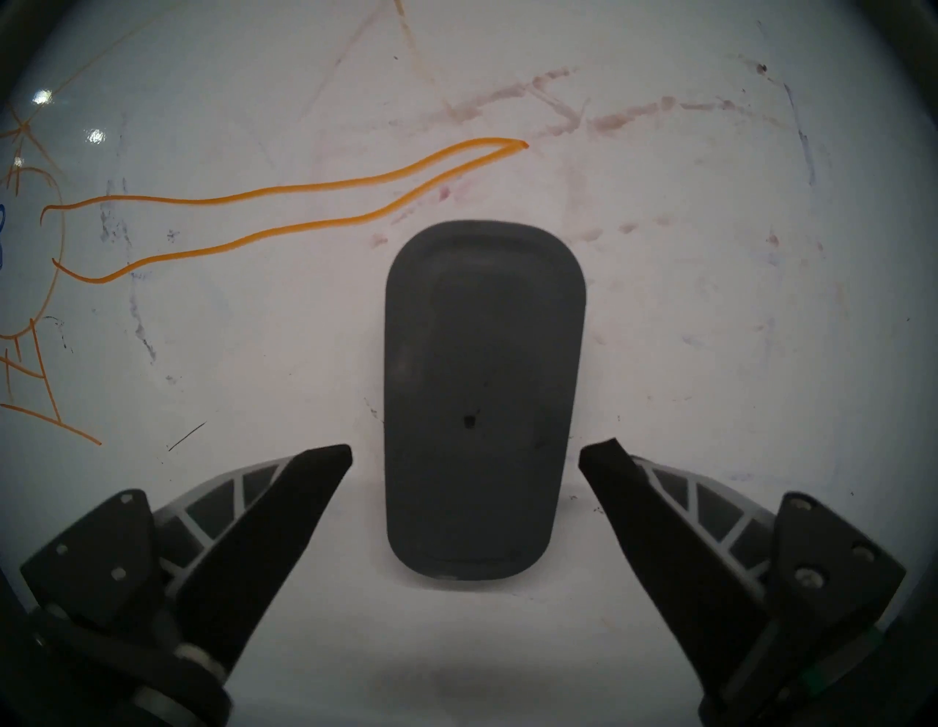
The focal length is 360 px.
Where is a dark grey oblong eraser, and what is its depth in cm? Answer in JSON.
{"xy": [482, 401], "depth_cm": 10.6}
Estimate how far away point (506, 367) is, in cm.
10.3
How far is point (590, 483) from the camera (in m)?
0.100
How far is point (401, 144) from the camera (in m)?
0.111
